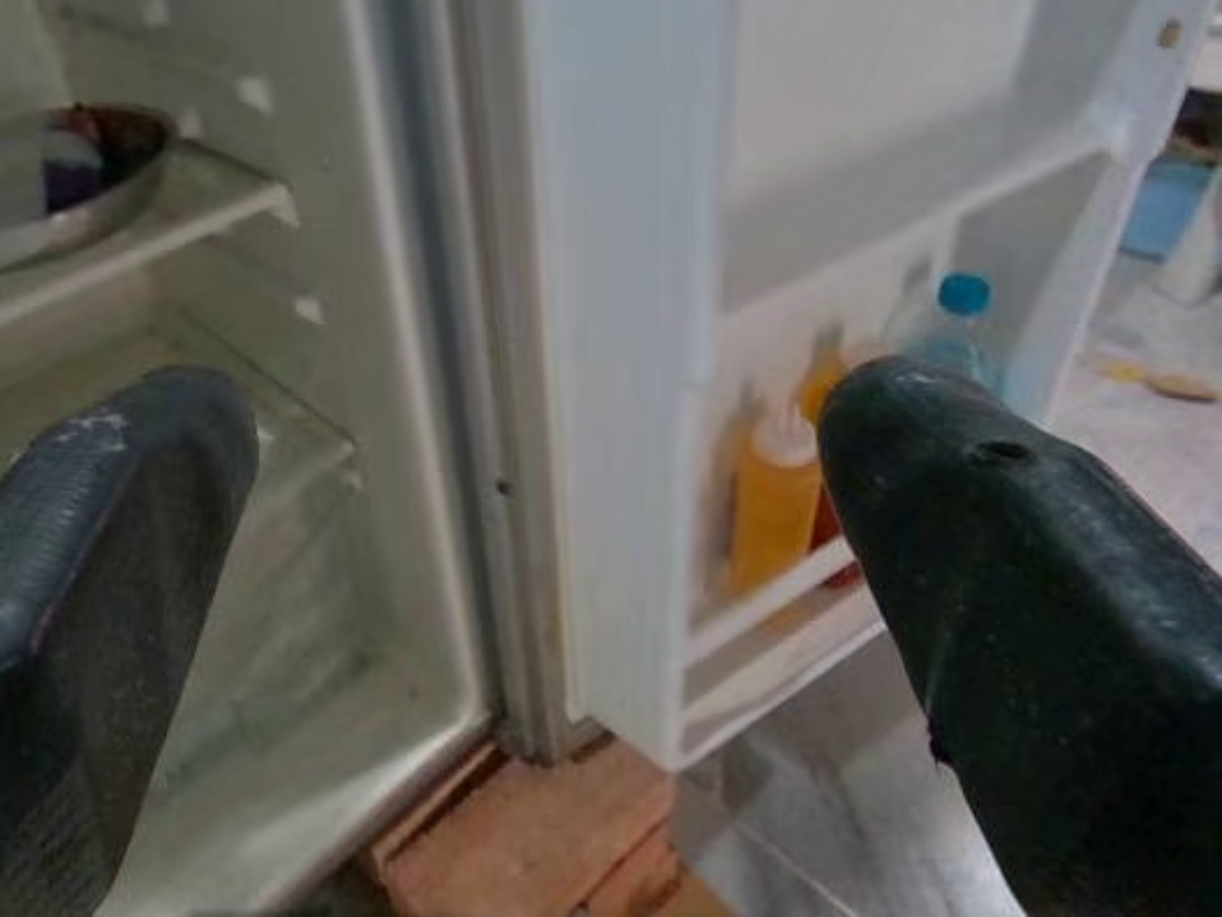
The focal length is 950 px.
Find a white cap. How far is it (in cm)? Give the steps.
Pixel: (783, 436)
Endpoints: (784, 401), (784, 466)
Size in pixels = 466 - 401 = 65 px
Physical size ≈ 4.2 cm
Depth = focal length × physical size / size in pixels = 950 × 4.2 / 65 = 61.4 cm
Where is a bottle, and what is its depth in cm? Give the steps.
Pixel: (776, 489)
Endpoints: (737, 495), (815, 503)
Size in pixels = √((815 - 737)² + (503 - 495)²) = 78 px
Physical size ≈ 4.9 cm
Depth = focal length × physical size / size in pixels = 950 × 4.9 / 78 = 59.7 cm
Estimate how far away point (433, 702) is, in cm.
70.4
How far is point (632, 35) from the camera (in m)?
0.323
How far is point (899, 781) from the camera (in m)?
0.861
